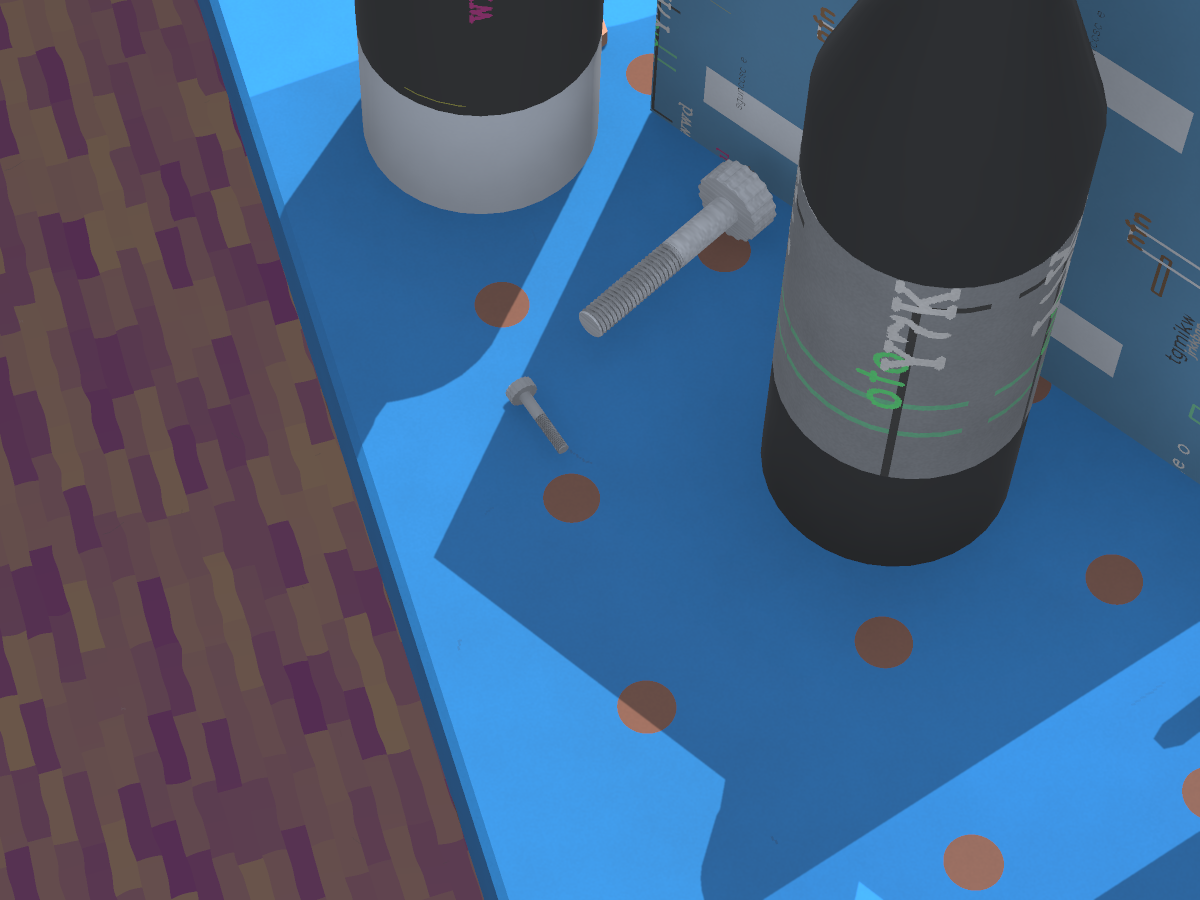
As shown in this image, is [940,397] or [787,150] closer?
[940,397]

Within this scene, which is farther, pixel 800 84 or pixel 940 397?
pixel 800 84

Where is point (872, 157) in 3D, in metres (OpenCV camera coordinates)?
(0.053, -0.057, 0.610)

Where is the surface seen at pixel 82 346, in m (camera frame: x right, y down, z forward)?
(-0.276, -0.055, 1.664)

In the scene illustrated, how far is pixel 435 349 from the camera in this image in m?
0.757

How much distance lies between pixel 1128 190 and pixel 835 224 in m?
0.085

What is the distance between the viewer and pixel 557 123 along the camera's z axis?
758 mm

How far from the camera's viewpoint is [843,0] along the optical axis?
70.6 cm

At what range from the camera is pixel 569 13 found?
0.726m

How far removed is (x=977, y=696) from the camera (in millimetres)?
712

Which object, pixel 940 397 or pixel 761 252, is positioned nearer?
pixel 940 397

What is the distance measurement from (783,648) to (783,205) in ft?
0.411

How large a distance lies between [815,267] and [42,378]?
3.473 feet

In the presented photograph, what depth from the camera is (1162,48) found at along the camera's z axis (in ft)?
2.105

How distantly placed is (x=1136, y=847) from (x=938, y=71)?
0.647 feet

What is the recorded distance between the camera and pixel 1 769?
1534 mm

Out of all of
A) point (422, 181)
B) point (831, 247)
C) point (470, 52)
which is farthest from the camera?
point (422, 181)

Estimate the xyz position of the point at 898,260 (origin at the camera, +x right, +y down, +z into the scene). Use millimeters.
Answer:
(60, -38, 626)

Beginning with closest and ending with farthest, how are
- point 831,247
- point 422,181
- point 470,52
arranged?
point 831,247, point 470,52, point 422,181

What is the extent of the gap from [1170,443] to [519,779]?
0.175 metres

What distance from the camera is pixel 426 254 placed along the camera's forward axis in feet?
2.531

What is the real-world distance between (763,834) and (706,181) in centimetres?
16.9

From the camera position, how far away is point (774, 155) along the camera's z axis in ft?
2.526
